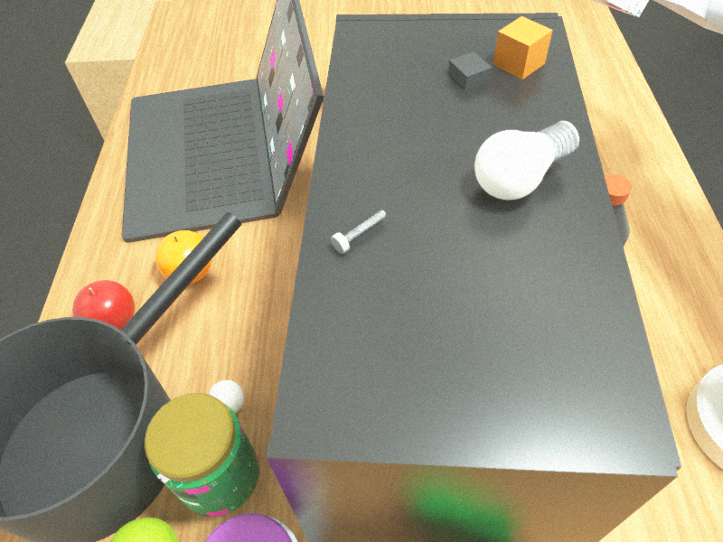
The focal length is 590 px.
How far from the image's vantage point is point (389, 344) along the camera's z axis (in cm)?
37.3

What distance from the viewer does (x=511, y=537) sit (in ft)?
1.461

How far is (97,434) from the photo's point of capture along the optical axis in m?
0.644

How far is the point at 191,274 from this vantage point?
620 mm

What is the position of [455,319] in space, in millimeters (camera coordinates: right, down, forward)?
(62, 32, 383)

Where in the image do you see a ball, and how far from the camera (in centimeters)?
(229, 394), 63.0 centimeters

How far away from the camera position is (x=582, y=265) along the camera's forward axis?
1.327 ft

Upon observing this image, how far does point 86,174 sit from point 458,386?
207.1 cm

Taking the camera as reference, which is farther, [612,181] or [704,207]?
[704,207]

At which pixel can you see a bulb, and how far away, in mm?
[521, 159], 405 mm

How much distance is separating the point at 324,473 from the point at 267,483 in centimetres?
28.9

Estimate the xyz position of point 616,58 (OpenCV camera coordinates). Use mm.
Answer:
(446, -372, 1024)

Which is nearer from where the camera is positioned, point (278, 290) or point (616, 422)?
point (616, 422)

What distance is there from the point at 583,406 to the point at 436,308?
0.107 meters

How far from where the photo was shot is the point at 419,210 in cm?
44.1

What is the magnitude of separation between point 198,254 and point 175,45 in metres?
0.657

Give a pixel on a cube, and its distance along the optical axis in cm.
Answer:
(521, 47), 51.2 cm

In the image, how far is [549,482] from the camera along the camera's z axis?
33.8cm

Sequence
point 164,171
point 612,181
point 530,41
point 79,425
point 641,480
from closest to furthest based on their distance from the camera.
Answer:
point 641,480 → point 530,41 → point 612,181 → point 79,425 → point 164,171

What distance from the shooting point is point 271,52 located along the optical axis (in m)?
0.918

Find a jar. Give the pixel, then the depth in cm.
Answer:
[202,454], 50.7 cm
